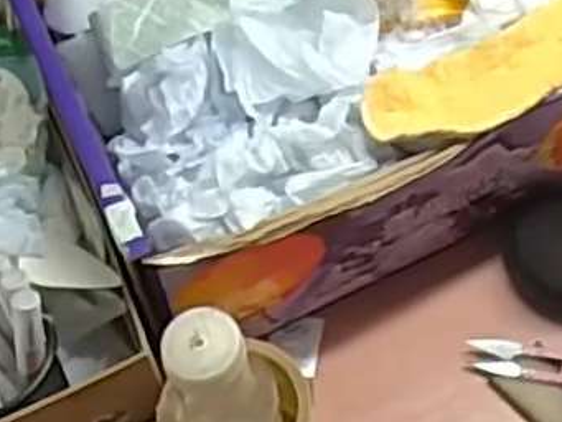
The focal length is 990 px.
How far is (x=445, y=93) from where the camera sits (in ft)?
2.054

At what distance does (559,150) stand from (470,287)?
116 millimetres

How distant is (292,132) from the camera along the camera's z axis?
0.596m

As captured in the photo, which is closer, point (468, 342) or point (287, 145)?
point (287, 145)

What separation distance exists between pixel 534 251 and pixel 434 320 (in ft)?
0.281

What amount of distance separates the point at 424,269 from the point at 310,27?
19.7 cm

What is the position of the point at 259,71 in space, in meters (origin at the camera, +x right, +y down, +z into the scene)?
(-0.014, -0.091, 0.643)

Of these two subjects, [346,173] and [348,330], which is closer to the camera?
[346,173]

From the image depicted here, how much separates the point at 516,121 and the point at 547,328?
0.502 ft

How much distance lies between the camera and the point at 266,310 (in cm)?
66.9

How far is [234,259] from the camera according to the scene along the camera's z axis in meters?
0.593

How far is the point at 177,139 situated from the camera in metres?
0.649

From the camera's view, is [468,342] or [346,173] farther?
[468,342]

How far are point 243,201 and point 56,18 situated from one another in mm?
255

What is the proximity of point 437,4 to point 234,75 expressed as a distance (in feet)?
0.517

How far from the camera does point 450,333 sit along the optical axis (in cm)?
68.1

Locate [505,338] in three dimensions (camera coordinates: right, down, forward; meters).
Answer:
(0.151, 0.086, 0.669)

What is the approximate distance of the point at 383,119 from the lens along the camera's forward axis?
61.0cm

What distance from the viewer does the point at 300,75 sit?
0.624 m

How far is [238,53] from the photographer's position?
2.116ft

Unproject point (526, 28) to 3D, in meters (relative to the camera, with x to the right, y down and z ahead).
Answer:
(0.161, -0.119, 0.633)
